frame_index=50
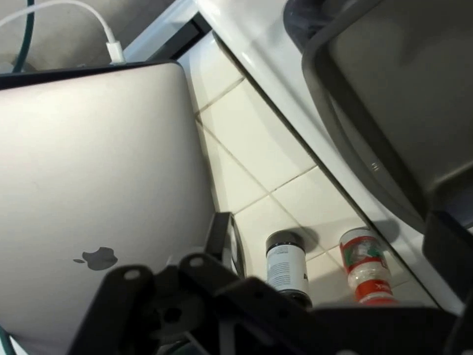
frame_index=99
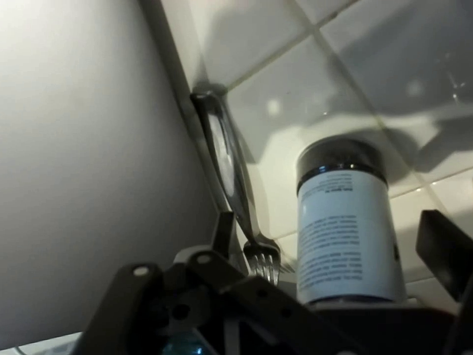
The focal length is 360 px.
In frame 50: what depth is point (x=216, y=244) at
5.1 inches.

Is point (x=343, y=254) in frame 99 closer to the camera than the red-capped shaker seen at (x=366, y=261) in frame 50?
Yes.

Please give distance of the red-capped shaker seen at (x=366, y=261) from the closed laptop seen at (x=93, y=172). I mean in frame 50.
10.9 inches.

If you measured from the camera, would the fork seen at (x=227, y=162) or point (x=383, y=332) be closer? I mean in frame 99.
Point (x=383, y=332).

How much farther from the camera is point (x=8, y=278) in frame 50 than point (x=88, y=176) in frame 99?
7.7 inches.

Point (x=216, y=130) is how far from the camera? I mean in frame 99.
7.0 inches.

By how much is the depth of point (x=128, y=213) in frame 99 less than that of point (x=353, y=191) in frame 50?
6.8 inches.

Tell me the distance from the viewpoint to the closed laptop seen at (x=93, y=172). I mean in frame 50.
12.7 inches.

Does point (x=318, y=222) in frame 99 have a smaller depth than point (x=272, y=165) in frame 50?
Yes.

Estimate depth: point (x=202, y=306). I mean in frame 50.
4.5 inches.

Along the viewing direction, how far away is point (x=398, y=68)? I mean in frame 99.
5.7 inches.

